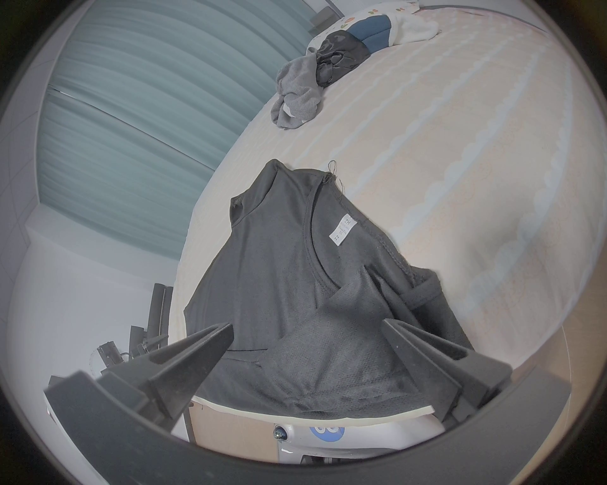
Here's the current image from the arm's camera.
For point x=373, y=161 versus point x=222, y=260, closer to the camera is point x=373, y=161.
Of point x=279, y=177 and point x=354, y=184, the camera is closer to point x=354, y=184.
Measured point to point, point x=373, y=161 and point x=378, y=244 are 4.1 in apart.
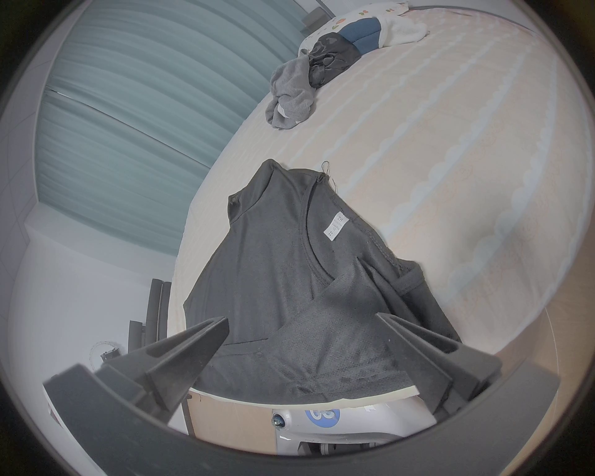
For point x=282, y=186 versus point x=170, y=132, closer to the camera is point x=282, y=186.
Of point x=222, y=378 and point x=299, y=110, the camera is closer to point x=222, y=378.
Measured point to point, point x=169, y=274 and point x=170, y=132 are 74.7 in apart.
